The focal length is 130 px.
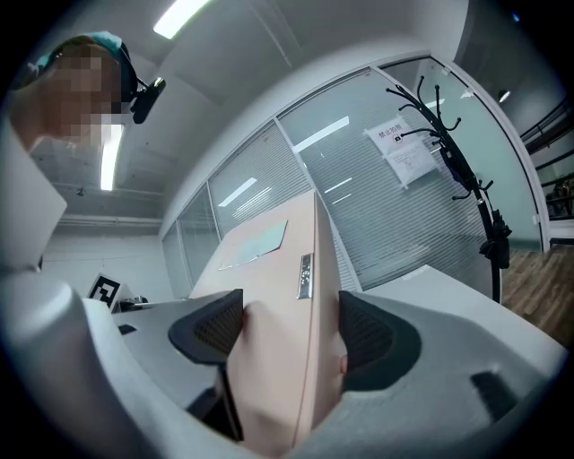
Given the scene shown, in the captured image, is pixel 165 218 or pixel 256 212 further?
pixel 165 218

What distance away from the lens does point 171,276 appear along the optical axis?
2025 mm

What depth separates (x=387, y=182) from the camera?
0.716 meters

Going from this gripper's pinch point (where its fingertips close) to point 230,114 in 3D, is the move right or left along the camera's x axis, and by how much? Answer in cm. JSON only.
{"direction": "left", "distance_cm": 74.3}

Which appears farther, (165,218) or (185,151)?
(165,218)

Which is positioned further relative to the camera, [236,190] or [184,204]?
[184,204]

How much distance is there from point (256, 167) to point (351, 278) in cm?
118.7

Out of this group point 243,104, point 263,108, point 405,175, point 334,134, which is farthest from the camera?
point 243,104

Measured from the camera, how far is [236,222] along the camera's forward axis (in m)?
1.249

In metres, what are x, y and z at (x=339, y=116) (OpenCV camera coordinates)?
(0.390, -0.836, 0.838)

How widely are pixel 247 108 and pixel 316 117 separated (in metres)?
0.911

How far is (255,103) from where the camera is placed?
47.06 inches

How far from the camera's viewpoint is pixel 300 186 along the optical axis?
983 mm

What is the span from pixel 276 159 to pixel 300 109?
51.7cm

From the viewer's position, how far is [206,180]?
146.0 centimetres

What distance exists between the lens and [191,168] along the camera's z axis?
167.4 cm

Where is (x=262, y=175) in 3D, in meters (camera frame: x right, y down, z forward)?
(-0.236, -0.440, 1.136)

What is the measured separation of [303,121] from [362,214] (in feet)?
2.947

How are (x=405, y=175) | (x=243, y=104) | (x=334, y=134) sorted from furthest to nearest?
(x=243, y=104), (x=334, y=134), (x=405, y=175)

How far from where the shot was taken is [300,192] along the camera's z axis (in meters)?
0.981

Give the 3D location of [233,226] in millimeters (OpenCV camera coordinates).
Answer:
(-546, 14, 1266)

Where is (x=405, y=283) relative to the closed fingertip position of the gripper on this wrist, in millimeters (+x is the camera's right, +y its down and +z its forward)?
(639, 266, 451)

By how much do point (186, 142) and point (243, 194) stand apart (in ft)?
6.350

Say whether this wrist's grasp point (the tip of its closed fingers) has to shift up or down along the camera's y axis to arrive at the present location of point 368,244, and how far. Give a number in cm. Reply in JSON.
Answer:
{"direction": "down", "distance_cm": 6.9}

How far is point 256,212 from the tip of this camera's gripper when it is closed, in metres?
1.094

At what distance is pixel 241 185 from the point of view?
4.068 feet

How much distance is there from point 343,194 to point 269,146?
0.789 m
